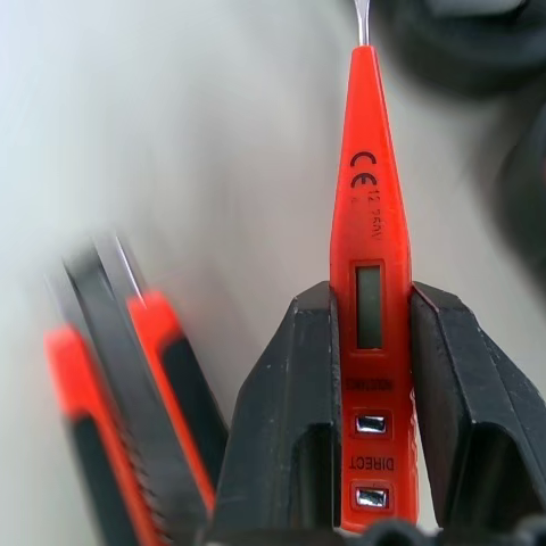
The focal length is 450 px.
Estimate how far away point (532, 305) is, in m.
0.139
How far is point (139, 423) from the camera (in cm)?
11.5
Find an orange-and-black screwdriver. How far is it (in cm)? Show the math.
Pixel: (371, 247)
Endpoints: (331, 266), (410, 263)
Apparent size = √((410 - 331)² + (266 - 263)²) = 79 px
Real size ≈ 1.5 cm
Depth = focal length · real size / apparent size = 450 · 1.5 / 79 = 8.5 cm
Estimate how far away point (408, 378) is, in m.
0.088
